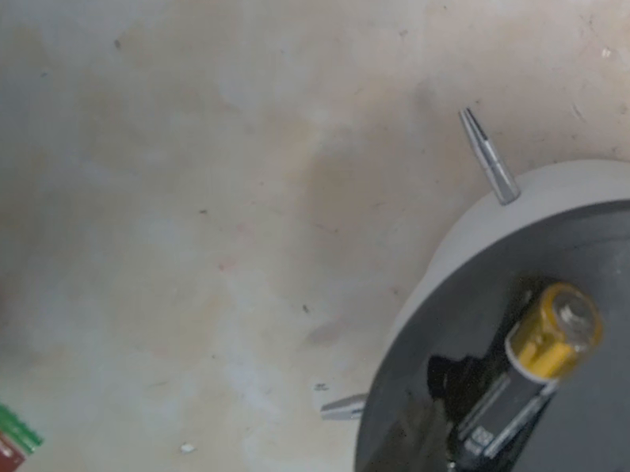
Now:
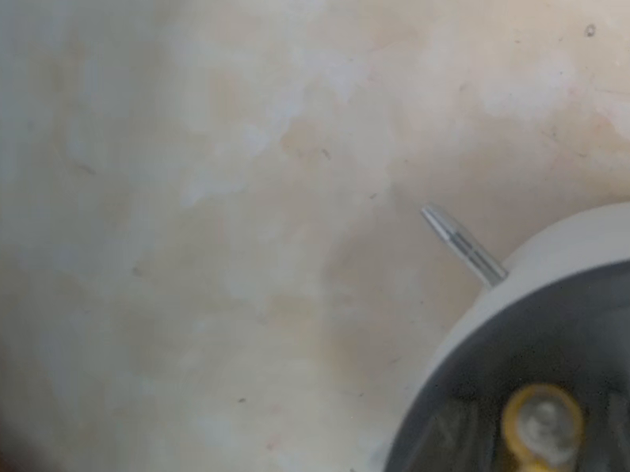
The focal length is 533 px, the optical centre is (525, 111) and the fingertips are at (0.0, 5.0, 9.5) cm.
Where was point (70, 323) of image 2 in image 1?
[19, 83]
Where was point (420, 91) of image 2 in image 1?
out of view
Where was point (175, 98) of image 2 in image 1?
out of view
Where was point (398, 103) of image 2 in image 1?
out of view
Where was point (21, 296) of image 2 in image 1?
out of view
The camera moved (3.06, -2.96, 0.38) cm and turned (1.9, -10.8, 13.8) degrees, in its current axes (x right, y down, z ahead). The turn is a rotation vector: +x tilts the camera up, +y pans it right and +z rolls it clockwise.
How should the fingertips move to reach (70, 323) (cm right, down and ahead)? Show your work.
In image 1: (19, 83)
Lens distortion: small, but non-square pixels can throw off triangulation
Estimated depth ≈ 14.6 cm
Right of the camera ≈ -12.6 cm
Down from the camera ≈ 5.4 cm
From the fingertips = (right, down, depth) - fingertips = (-12.6, 5.4, 14.6) - (0.0, 5.0, 9.5) = (-12.6, 0.4, 5.1) cm
Between the fingers? no
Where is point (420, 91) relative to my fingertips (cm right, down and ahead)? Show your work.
In image 1: out of view, so can't triangulate
Estimated depth ≈ 13.2 cm
Right of the camera = (x - centre x) × depth / focal length = (420 - 525) × 13.2 / 533 = -2.6 cm
Down from the camera = (y - centre y) × depth / focal length = (91 - 111) × 13.2 / 533 = -0.5 cm
From the fingertips = (right, down, depth) - fingertips = (-2.6, -0.5, 13.2) - (0.0, 5.0, 9.5) = (-2.6, -5.5, 3.7) cm
Between the fingers? no
